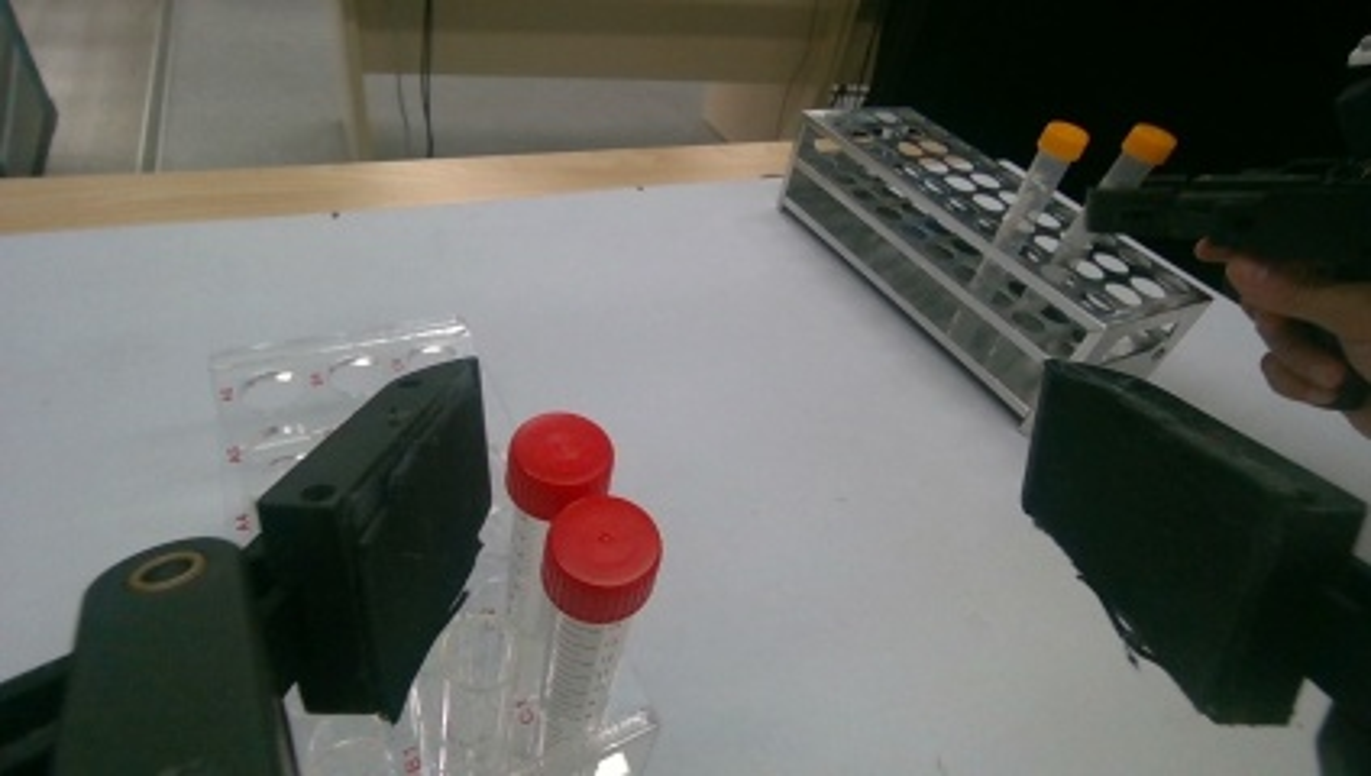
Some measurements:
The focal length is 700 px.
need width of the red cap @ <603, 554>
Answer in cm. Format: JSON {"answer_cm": 1.9}
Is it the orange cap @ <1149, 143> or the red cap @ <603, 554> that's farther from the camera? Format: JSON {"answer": "orange cap"}
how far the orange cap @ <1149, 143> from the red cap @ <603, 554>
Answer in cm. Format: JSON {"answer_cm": 35.5}
